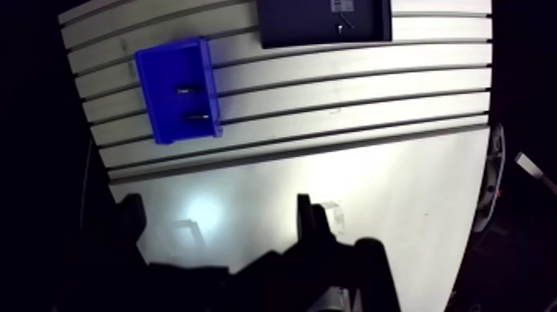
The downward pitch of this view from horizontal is 66 degrees.
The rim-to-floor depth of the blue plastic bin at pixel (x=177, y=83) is 7.3 centimeters.
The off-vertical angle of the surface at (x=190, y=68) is 88 degrees.
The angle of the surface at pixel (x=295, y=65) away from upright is 90 degrees.
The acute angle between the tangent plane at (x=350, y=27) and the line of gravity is 88 degrees.
